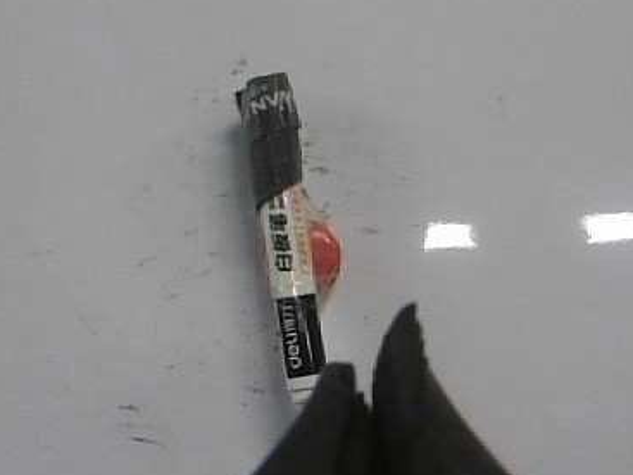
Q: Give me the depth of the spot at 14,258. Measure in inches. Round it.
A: Depth: 13 in.
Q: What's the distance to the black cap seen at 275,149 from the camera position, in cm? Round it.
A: Roughly 30 cm from the viewpoint.
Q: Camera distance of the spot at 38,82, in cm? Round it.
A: Somewhere near 34 cm.
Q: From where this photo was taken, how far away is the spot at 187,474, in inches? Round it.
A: 13 in.
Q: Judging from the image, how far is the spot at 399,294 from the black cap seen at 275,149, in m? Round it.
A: About 0.07 m, straight-line.
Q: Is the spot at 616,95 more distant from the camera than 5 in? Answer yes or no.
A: yes
